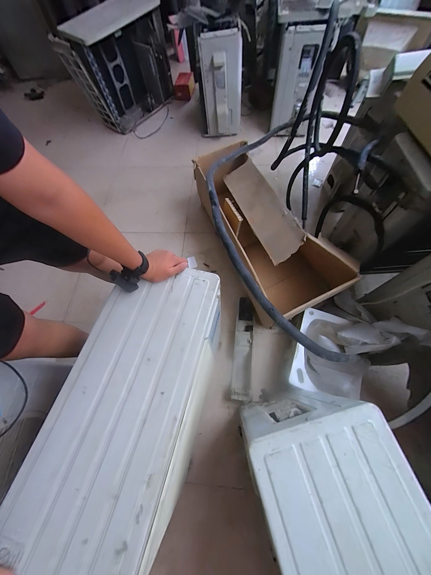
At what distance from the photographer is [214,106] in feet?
4.32

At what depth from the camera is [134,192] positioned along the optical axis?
1.42 metres

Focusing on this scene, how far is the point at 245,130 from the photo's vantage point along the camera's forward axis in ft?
4.66

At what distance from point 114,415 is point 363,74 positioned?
2207mm

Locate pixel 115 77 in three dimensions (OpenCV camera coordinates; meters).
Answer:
(-0.717, -1.506, 1.466)

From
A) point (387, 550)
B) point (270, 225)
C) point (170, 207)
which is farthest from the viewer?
point (170, 207)

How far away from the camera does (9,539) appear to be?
344 mm

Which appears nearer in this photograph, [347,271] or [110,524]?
[110,524]

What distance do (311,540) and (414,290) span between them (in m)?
0.74

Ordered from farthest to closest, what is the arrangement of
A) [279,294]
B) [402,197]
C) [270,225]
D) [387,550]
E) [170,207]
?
[170,207]
[279,294]
[270,225]
[402,197]
[387,550]

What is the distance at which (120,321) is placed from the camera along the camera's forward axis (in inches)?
19.90

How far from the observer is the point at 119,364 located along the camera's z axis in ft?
1.52

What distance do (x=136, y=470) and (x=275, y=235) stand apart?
2.857 ft

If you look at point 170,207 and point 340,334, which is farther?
point 170,207

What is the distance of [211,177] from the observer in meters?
0.85

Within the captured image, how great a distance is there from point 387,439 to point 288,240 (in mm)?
680

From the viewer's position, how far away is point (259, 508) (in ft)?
2.37

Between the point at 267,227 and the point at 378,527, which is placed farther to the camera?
the point at 267,227

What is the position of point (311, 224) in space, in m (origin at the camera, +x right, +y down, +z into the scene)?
(0.558, -0.363, 1.182)

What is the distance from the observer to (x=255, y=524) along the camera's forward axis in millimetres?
706

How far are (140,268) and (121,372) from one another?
0.786ft

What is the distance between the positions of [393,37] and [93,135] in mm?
2288

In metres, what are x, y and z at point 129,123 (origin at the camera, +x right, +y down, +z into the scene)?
(-0.687, -1.316, 1.639)
